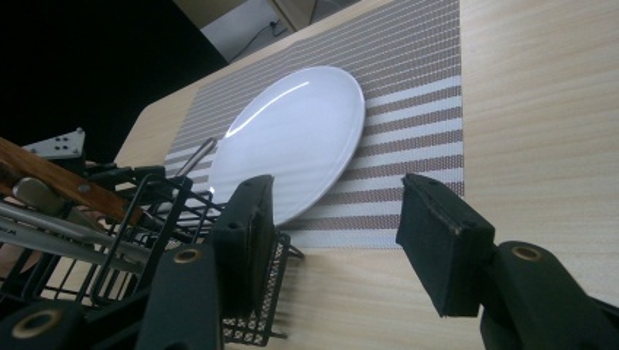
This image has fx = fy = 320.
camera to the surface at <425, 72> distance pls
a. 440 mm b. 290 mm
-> b
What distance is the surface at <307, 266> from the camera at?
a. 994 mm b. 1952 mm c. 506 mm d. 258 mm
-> d
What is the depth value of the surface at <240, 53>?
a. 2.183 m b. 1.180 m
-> a
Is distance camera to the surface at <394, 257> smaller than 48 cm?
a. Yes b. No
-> a
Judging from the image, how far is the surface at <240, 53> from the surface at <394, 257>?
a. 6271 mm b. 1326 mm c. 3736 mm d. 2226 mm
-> d
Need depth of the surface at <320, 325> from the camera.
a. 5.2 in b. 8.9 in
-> b
